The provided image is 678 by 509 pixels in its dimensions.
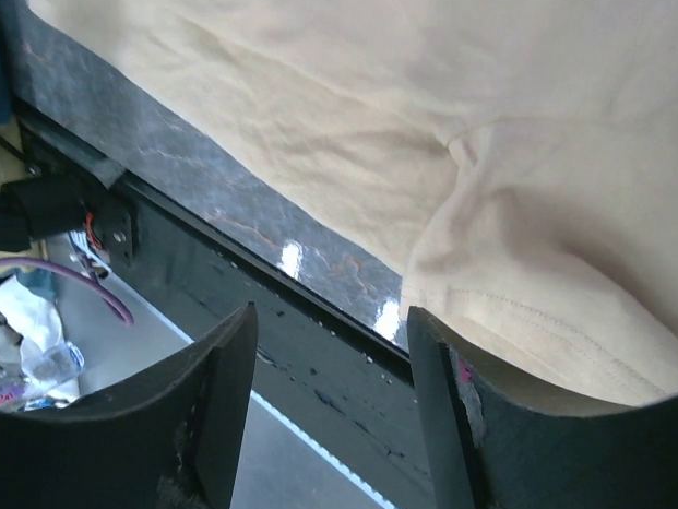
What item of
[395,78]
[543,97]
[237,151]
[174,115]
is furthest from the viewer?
[174,115]

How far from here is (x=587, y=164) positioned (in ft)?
0.516

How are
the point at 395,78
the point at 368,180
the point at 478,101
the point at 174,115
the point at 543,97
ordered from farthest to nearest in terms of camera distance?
the point at 174,115
the point at 368,180
the point at 395,78
the point at 478,101
the point at 543,97

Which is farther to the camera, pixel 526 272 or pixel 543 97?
pixel 526 272

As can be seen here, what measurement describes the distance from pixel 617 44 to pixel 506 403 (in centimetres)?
13.8

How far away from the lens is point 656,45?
0.441 feet

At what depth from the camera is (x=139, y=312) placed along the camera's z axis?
47.6 cm

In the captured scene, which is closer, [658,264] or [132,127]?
[658,264]

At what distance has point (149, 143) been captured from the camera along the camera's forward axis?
0.358 m

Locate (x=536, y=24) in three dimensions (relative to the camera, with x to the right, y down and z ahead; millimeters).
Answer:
(77, -90, 165)

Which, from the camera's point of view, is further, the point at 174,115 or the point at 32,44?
the point at 32,44

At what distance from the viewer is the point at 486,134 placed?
7.34 inches

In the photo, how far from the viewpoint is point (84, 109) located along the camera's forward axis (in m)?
0.401

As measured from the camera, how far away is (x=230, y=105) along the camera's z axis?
0.891ft

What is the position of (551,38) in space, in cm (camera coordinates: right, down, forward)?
(8.1, -8.2, 16.0)

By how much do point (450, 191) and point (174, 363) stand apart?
0.505ft

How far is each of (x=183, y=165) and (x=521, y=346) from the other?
0.276 metres

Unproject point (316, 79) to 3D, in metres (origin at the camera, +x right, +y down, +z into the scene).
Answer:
(-0.013, -0.096, 0.233)

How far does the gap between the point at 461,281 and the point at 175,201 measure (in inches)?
10.69

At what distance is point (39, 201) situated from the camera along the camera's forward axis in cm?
40.3

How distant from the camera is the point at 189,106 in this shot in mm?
294

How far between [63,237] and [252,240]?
0.353 metres
